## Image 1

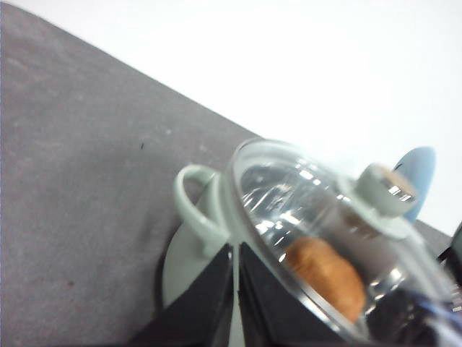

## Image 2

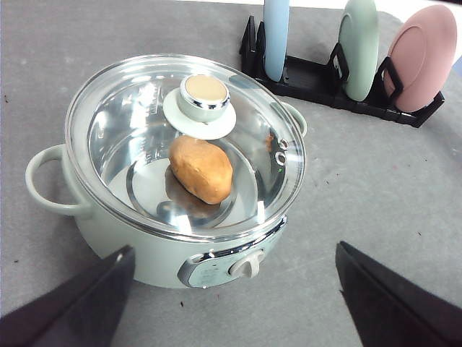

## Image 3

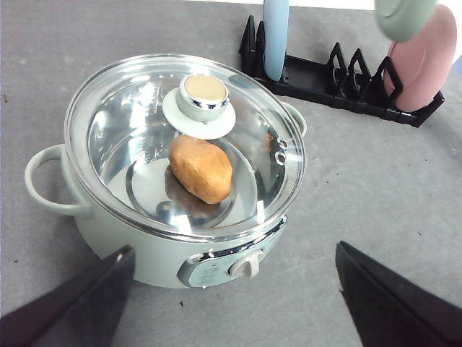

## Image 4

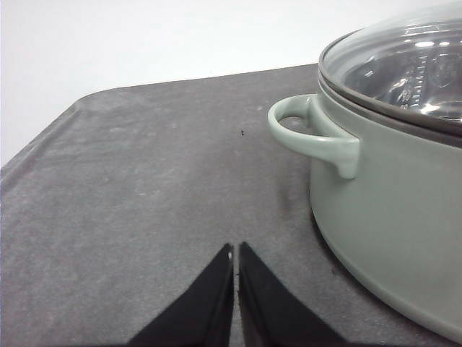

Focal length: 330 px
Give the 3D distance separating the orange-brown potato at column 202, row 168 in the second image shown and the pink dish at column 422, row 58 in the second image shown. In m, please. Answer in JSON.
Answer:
{"answer_m": 0.471}
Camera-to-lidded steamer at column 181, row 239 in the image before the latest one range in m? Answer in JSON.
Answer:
{"answer_m": 0.263}
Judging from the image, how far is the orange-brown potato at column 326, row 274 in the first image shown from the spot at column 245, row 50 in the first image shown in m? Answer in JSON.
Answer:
{"answer_m": 0.551}
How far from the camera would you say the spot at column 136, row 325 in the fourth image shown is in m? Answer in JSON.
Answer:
{"answer_m": 0.239}
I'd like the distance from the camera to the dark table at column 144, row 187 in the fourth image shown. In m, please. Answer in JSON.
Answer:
{"answer_m": 0.390}
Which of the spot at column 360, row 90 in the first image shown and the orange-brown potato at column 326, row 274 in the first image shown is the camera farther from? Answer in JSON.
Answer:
{"answer": "spot at column 360, row 90 in the first image shown"}
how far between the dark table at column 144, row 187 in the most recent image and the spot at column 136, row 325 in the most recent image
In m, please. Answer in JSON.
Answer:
{"answer_m": 0.182}
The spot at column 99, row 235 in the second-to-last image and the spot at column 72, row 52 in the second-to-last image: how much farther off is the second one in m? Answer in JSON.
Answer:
{"answer_m": 0.264}
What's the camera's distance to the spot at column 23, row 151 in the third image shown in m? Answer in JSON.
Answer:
{"answer_m": 0.430}
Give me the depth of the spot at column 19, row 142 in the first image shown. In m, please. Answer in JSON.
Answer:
{"answer_m": 0.366}
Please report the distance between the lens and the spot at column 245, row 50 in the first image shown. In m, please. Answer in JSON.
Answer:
{"answer_m": 0.708}
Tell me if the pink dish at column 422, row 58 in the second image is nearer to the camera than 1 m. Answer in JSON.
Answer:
{"answer": true}
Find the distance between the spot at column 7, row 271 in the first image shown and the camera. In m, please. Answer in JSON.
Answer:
{"answer_m": 0.250}
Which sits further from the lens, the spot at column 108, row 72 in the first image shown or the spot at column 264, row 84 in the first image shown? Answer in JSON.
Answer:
{"answer": "spot at column 264, row 84 in the first image shown"}
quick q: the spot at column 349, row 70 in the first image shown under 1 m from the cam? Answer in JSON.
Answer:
{"answer": true}
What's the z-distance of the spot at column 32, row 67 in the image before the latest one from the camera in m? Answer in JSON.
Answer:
{"answer_m": 0.521}
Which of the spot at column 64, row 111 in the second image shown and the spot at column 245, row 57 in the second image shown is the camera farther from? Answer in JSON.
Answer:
{"answer": "spot at column 245, row 57 in the second image shown"}
